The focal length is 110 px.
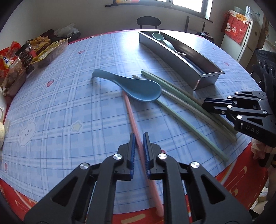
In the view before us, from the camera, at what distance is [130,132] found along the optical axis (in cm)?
13.6

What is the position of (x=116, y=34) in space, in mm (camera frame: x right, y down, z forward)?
(-101, -348, 388)

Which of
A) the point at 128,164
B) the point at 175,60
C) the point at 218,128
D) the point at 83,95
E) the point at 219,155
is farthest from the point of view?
the point at 175,60

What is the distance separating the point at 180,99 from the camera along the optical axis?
0.163 meters

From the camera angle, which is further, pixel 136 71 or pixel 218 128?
pixel 136 71

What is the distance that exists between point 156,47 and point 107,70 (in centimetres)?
14.3

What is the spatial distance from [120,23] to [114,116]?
1227mm

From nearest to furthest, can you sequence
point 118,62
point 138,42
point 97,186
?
point 97,186 → point 118,62 → point 138,42

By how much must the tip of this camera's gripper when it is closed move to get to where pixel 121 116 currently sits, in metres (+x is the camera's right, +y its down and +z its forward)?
(-0.024, -0.027, 0.019)

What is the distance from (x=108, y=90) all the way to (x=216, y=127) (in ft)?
0.639

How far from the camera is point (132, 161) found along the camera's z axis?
71 mm

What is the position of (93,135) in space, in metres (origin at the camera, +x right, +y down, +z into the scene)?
(-0.059, 0.033, 0.132)

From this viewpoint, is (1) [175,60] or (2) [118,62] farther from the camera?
(2) [118,62]

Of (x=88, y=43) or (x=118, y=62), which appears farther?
(x=88, y=43)

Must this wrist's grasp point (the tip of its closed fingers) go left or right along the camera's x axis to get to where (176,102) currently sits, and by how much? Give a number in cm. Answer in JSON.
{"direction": "right", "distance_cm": 6.4}

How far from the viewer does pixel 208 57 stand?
0.973 feet

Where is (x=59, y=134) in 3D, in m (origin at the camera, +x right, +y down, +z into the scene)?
(-0.122, 0.037, 0.128)

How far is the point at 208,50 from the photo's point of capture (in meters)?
0.350

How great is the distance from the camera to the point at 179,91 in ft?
0.574

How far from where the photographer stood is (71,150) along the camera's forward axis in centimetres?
11.7

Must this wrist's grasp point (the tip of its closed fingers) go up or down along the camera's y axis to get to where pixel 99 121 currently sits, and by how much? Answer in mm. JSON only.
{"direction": "up", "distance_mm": 20}

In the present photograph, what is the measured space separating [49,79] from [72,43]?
316 millimetres

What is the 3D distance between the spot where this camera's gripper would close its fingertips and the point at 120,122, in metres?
0.033

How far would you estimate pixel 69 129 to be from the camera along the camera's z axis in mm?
134

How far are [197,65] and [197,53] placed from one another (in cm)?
3.2

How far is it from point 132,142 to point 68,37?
107.8 centimetres

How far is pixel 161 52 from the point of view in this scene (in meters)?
0.232
